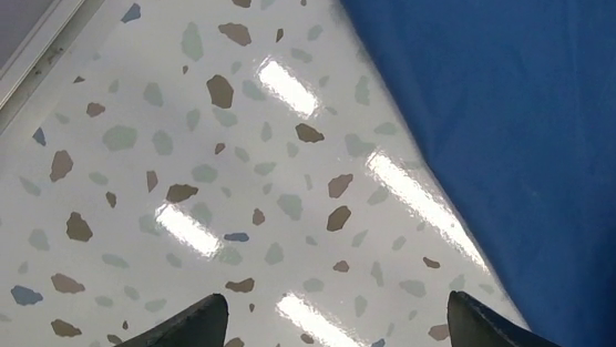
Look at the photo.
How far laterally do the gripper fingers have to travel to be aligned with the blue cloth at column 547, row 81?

It comes to 14.0cm right.

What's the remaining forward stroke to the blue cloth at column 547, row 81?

Around 19.7cm forward.

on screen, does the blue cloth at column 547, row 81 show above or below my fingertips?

The blue cloth at column 547, row 81 appears above the fingertips in the image.

